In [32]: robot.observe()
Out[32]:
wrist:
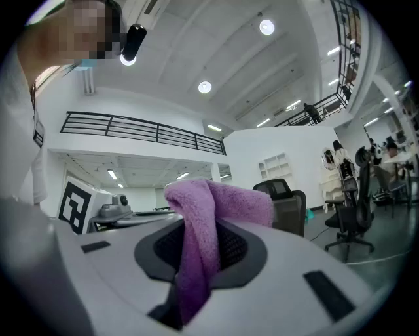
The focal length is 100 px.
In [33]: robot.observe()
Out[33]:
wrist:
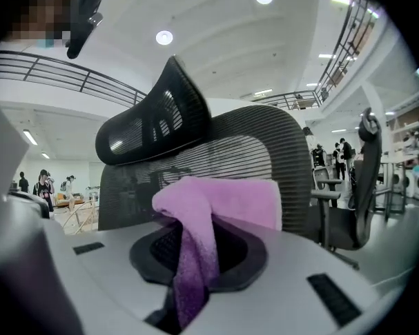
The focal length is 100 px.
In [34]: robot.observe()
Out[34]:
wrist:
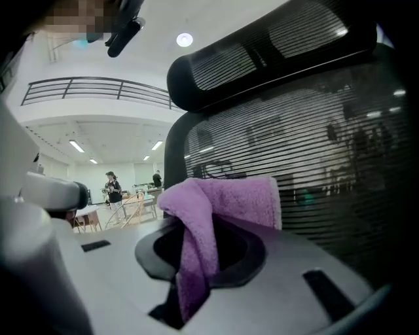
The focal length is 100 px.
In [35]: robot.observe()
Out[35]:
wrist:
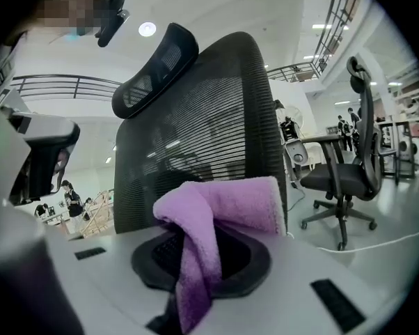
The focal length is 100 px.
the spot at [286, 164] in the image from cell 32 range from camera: 2.4 metres
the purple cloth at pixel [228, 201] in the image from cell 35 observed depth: 0.1 metres
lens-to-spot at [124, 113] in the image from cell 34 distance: 1.7 metres
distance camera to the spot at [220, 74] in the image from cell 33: 4.3 metres
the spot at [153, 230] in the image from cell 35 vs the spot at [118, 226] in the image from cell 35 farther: The spot at [118, 226] in the image from cell 35
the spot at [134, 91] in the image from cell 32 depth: 2.7 metres
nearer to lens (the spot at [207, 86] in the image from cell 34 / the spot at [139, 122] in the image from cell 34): The spot at [207, 86] in the image from cell 34
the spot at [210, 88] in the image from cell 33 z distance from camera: 5.3 metres
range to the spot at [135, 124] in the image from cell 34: 2.4 metres
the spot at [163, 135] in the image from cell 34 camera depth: 3.5 metres
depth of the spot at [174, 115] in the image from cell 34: 2.5 metres
